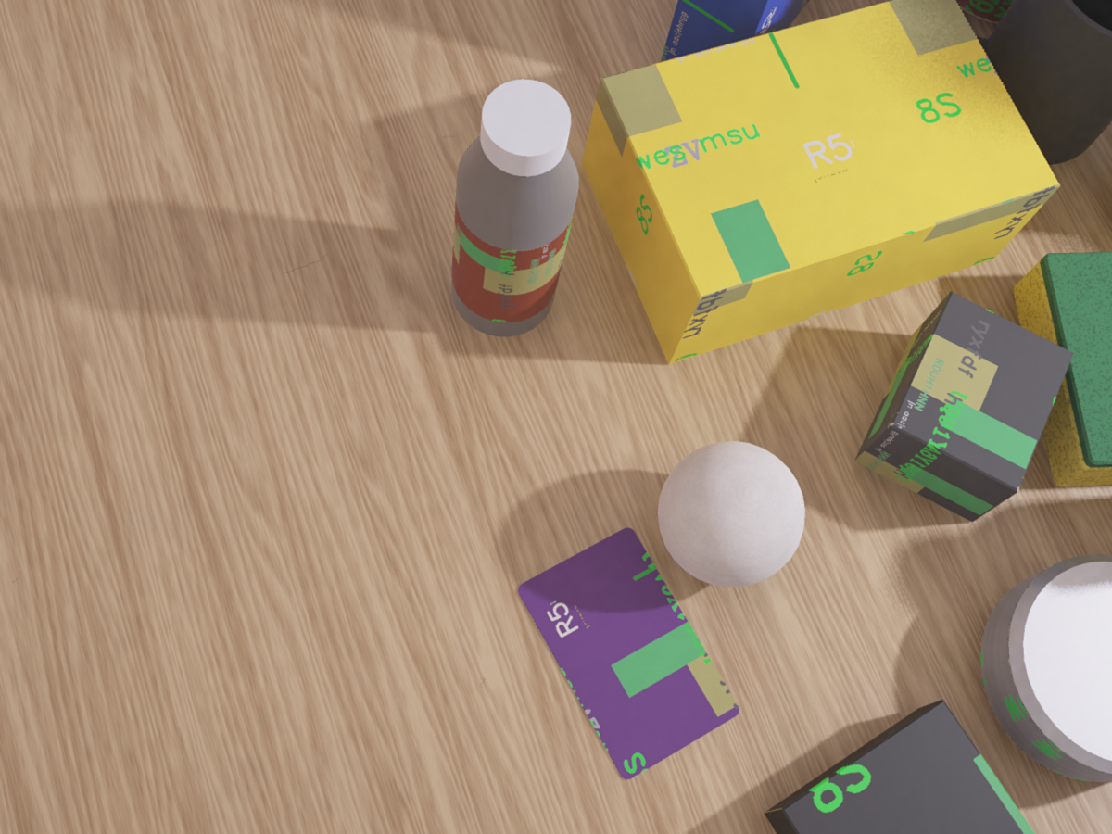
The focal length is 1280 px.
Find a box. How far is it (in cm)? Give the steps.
Location: (809, 170)
Edge pixels: (610, 229), (1011, 99)
Apparent size = sqrt((1011 - 610)^2 + (229 - 99)^2) = 422 px
Actual size ≈ 17.5 cm
Distance from the camera = focal length * actual size / apparent size = 1280 * 17.5 / 422 = 53.1 cm
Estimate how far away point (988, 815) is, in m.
0.47
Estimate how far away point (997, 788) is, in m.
0.47
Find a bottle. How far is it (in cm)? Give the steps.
Location: (513, 210)
Edge pixels: (455, 203), (573, 212)
Apparent size = sqrt((573 - 455)^2 + (212 - 203)^2) = 118 px
Actual size ≈ 4.3 cm
Distance from the camera = focal length * actual size / apparent size = 1280 * 4.3 / 118 = 46.6 cm
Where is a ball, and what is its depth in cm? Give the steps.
Location: (731, 513)
Edge pixels: (679, 462), (783, 565)
Apparent size = sqrt((783 - 679)^2 + (565 - 462)^2) = 146 px
Actual size ≈ 5.5 cm
Distance from the camera = focal length * actual size / apparent size = 1280 * 5.5 / 146 = 48.2 cm
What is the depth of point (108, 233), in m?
0.55
